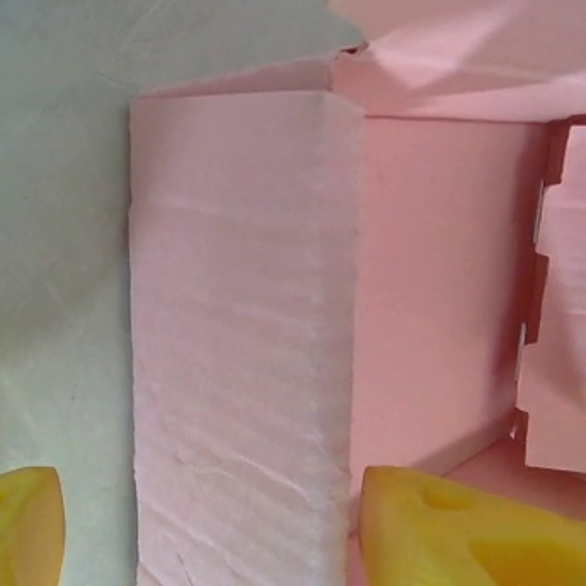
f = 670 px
Quick one: is the gripper right or left of the paper box near (x=397, y=235) in the frame?
Left
Along the gripper's pointing axis, does a displacement of 1.3 inches leave the fingertips short of the plane level with the paper box near (x=397, y=235)?
Yes
